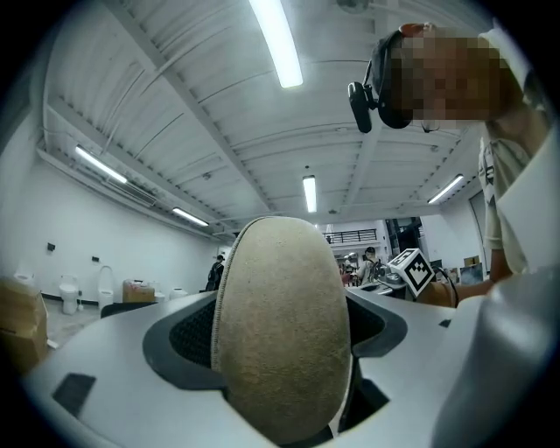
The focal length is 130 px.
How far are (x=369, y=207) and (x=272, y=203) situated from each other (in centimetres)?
281.6

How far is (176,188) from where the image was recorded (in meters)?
2.472

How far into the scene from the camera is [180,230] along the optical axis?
3.992 m

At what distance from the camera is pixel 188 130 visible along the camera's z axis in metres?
1.338

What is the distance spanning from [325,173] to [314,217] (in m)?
1.789

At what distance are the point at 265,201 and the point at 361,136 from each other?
2224 millimetres

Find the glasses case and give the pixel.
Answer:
(281, 332)

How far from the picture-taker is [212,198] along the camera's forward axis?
10.018 feet

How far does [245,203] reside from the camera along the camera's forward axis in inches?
131.42

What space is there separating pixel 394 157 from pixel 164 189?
4.390 meters

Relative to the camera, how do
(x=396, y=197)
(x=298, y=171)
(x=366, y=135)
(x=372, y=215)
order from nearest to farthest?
(x=366, y=135) → (x=298, y=171) → (x=396, y=197) → (x=372, y=215)

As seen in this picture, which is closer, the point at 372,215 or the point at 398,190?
the point at 398,190

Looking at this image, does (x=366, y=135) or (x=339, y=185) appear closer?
(x=366, y=135)

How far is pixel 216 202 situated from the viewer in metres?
3.270

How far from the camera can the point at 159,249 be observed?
10.400 feet

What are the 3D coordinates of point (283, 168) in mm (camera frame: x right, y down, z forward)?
(56, -1020, 2179)

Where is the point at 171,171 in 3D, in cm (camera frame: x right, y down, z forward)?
(-211.4, -107.1, 202.2)

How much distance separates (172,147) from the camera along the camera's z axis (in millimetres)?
1529
